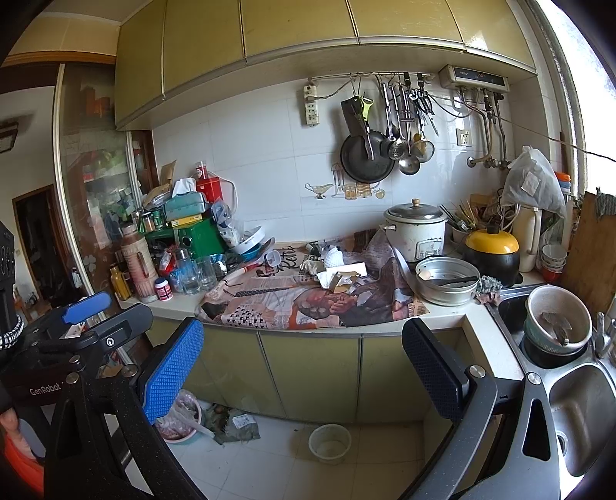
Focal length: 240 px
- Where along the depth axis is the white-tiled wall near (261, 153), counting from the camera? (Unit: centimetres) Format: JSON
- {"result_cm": 103.9}
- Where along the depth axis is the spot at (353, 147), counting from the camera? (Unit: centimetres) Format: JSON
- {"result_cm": 87.8}
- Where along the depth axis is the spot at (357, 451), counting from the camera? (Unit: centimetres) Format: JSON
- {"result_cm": 76.3}
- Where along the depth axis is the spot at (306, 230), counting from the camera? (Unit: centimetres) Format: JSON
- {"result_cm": 114.6}
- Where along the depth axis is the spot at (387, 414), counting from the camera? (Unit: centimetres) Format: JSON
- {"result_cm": 81.0}
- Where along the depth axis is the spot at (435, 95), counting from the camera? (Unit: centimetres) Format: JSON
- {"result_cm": 75.1}
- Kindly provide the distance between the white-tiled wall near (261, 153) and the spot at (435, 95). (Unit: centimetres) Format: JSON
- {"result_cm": 86.4}
